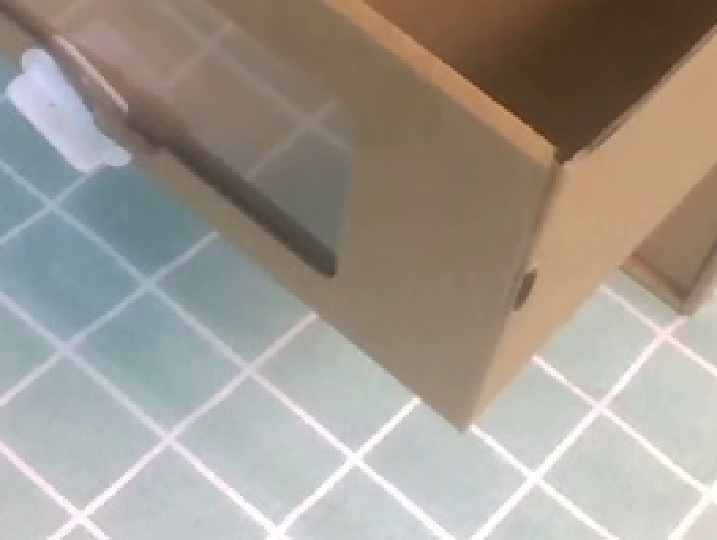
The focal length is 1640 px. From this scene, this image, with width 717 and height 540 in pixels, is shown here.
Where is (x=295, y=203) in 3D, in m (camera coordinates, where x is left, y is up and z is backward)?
(0.015, 0.016, -0.404)

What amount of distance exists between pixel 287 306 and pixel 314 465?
0.063 metres

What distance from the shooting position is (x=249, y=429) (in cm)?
54.7

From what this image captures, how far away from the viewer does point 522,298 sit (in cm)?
36.6

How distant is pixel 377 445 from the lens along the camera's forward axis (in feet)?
1.814

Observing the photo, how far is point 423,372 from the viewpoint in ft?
1.353

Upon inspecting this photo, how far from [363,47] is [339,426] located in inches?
9.30

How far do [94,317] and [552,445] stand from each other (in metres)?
0.163

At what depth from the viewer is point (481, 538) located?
0.539m

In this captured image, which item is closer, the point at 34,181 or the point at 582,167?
the point at 582,167

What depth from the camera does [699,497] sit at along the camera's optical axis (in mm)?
565

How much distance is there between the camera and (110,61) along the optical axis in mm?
417

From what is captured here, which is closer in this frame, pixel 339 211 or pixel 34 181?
pixel 339 211

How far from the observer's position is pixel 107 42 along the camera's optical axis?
0.411 m

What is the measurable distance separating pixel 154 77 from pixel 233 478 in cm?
17.3

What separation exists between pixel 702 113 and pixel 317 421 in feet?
0.683

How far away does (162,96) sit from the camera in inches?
16.19

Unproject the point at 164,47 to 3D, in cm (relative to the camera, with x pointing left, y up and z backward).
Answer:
(4.6, 5.3, -39.4)

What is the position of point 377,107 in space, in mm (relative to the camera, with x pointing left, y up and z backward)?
(-4, 35, -350)

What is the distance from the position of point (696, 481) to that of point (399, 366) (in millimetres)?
189

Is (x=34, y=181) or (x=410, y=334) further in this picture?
(x=34, y=181)
